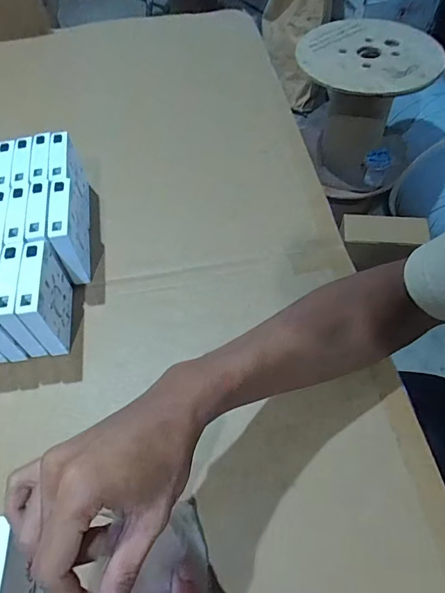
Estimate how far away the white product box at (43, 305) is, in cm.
43.7
